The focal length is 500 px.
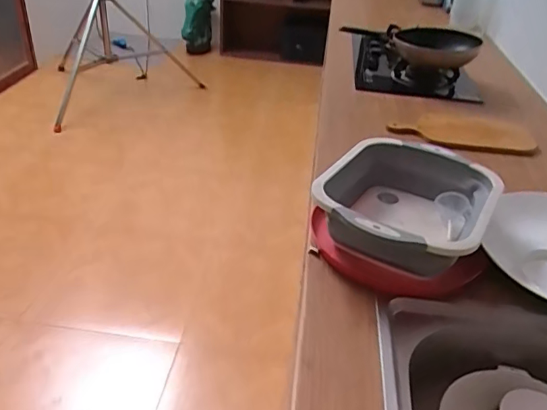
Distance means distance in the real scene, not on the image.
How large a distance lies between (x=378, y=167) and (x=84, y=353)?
1.258 m

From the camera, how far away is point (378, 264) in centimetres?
83.4

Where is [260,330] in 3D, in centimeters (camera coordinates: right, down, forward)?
(-4.8, 44.7, 179.4)

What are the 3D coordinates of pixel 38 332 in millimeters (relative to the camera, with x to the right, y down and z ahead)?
(-831, 449, 1781)

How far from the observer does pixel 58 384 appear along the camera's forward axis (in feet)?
5.403

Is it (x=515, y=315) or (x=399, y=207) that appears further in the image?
(x=399, y=207)

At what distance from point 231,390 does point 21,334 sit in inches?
30.29

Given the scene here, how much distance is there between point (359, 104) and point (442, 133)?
25.4 cm

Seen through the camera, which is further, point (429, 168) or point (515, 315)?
point (429, 168)

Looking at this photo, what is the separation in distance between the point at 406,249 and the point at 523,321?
0.228 meters

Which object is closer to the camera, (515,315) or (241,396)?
(515,315)

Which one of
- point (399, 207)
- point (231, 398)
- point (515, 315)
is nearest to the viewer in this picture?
point (515, 315)

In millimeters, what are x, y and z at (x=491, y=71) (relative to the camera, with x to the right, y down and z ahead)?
(703, -430, 1630)

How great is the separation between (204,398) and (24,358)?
0.648 meters

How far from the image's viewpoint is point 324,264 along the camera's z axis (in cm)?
87.9

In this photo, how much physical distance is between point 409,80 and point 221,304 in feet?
3.455

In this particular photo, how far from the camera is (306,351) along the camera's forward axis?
72.0 centimetres

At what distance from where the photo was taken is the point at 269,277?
6.385 feet

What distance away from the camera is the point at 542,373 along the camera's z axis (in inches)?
31.60

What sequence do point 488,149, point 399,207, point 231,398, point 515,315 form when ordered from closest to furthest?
point 515,315
point 399,207
point 488,149
point 231,398

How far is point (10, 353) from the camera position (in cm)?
173.5

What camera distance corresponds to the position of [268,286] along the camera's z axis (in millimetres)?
1928

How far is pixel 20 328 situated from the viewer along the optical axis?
177.8 cm
